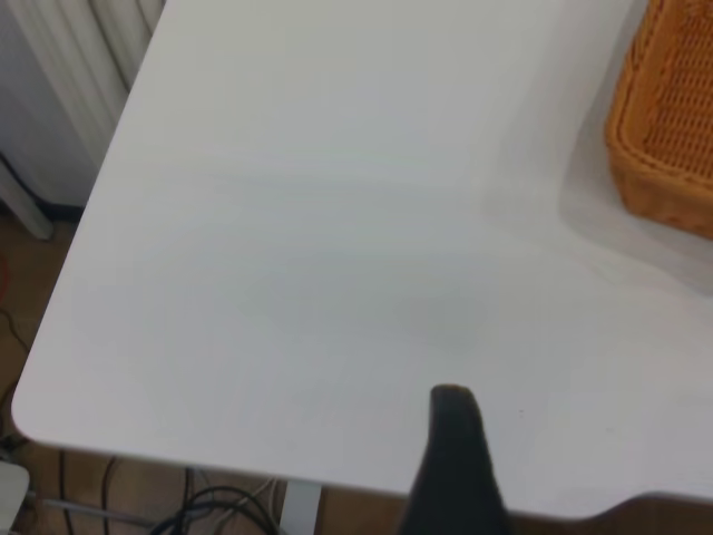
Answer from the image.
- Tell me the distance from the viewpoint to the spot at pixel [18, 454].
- 1333 mm
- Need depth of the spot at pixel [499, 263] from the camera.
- 538 mm
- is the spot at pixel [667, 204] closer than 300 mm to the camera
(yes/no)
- no
